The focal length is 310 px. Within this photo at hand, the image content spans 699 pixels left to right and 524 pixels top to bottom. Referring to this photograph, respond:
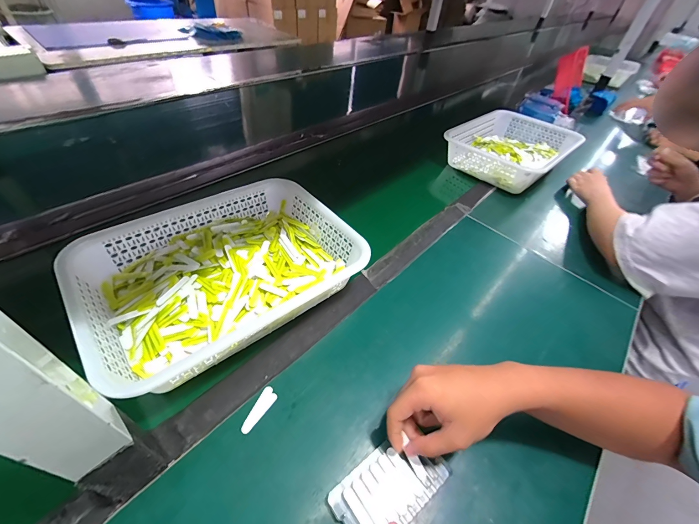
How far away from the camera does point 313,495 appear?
314 millimetres

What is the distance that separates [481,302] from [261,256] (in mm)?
369

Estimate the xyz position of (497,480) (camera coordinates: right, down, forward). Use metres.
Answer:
(0.163, 0.242, 0.341)

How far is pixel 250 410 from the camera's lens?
361 mm

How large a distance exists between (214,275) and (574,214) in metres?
0.81

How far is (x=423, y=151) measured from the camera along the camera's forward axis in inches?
74.15

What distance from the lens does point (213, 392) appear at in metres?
0.37

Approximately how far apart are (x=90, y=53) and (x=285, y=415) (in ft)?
5.59

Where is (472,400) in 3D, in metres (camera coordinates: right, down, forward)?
(0.121, 0.137, 0.304)

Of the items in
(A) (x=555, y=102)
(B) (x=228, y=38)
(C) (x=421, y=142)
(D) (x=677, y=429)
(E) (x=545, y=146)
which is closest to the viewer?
(D) (x=677, y=429)

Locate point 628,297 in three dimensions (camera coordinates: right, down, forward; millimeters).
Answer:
(519, 66, 573)

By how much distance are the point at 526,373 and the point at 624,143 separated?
1348 mm

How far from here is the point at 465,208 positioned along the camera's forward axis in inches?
27.62

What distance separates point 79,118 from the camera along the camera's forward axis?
32.77 inches

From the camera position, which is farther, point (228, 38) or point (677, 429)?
point (228, 38)

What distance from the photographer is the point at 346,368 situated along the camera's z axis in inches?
16.06

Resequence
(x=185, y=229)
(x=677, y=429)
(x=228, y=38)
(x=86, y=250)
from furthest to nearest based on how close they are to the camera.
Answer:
(x=228, y=38) → (x=185, y=229) → (x=86, y=250) → (x=677, y=429)

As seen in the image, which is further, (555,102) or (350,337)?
(555,102)

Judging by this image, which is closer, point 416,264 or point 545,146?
point 416,264

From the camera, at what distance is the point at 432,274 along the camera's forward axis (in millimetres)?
536

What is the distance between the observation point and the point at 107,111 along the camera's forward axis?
86.7cm

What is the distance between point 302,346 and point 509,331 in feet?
1.10

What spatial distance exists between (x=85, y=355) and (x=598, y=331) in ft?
2.51
